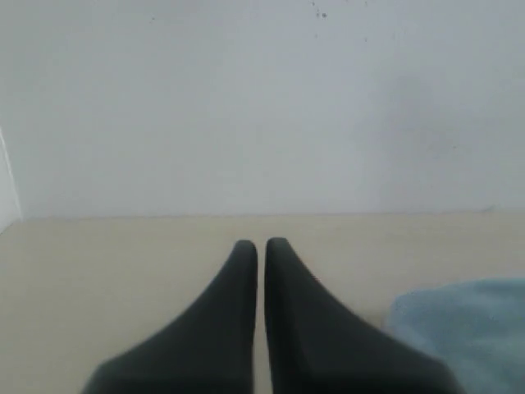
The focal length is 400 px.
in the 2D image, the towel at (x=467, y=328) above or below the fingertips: below
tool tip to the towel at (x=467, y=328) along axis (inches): 8.7
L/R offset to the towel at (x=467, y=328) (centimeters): right 20.0
